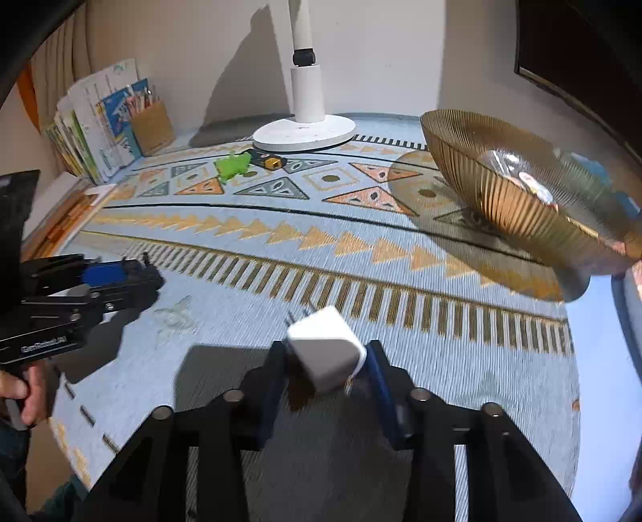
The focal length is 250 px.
### If objects in the photo were listed from top to bottom, which of the white plastic plug-in charger block at column 331, row 354 or the green toy would come later?
The white plastic plug-in charger block.

### In a camera coordinate system whose z axis points into the scene, would the white plastic plug-in charger block at column 331, row 354 sit at a lower z than the green toy?
Yes.

